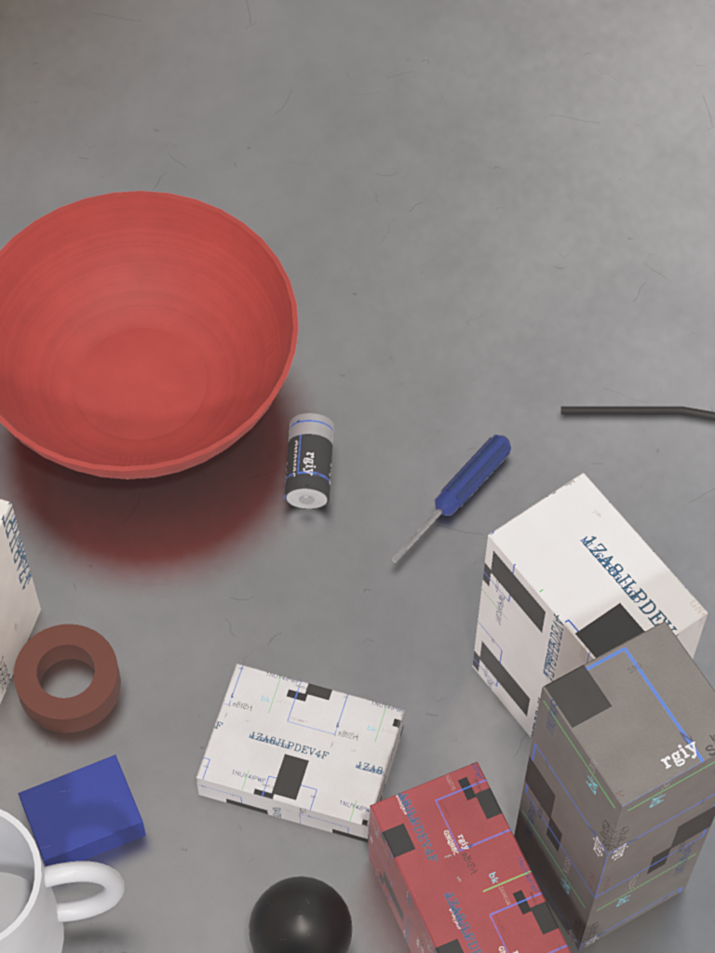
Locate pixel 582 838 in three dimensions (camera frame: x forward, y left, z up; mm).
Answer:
(1062, -107, -173)

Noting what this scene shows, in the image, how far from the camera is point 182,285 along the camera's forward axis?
1348 mm

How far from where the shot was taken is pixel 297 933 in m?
1.118

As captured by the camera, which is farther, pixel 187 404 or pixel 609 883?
pixel 187 404

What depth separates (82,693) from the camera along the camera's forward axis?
121.6cm

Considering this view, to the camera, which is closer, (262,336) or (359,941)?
(359,941)

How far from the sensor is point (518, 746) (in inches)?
48.11

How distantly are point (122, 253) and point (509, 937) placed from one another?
0.493 m

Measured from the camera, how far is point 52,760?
3.993ft

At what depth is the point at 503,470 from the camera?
1307mm

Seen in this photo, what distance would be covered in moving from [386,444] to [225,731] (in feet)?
0.705

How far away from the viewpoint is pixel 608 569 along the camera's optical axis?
109.6 cm

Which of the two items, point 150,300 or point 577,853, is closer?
point 577,853

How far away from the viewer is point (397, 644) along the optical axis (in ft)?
4.107

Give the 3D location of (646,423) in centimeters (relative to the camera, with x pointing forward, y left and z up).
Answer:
(132.2, -17.2, 3.1)

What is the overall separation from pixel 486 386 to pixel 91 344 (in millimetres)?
239

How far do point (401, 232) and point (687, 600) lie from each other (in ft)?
1.289
